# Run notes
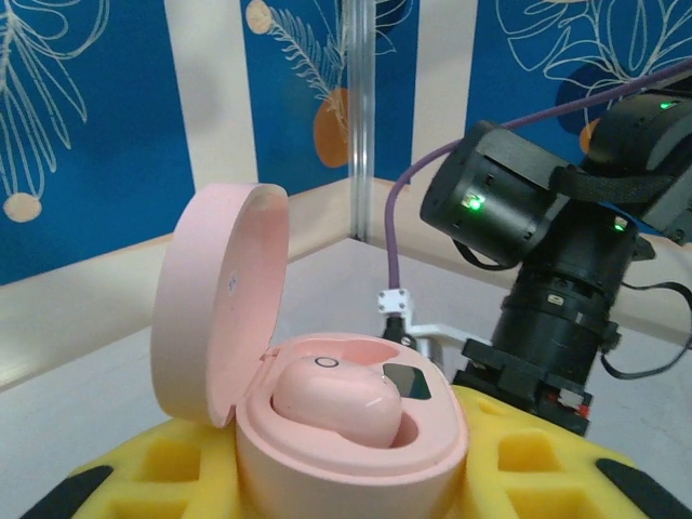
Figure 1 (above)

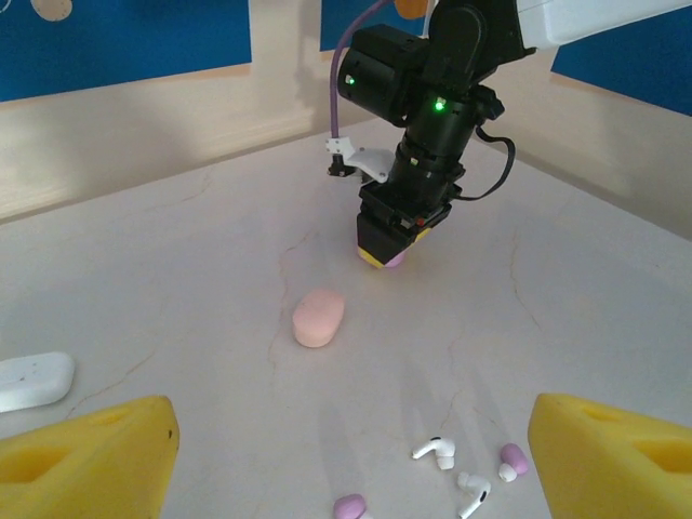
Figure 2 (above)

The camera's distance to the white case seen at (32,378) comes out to 32 cm.
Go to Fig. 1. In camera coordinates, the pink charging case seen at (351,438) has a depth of 6 cm.
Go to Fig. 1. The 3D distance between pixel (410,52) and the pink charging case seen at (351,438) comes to 86 cm.
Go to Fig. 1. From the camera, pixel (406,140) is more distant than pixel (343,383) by 81 cm.
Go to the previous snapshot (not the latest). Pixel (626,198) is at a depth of 22 cm.
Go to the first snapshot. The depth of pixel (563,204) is 23 cm.
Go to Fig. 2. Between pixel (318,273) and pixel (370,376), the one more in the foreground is pixel (370,376).
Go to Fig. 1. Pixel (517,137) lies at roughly 23 cm from the camera.
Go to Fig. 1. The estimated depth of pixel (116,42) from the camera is 54 cm.
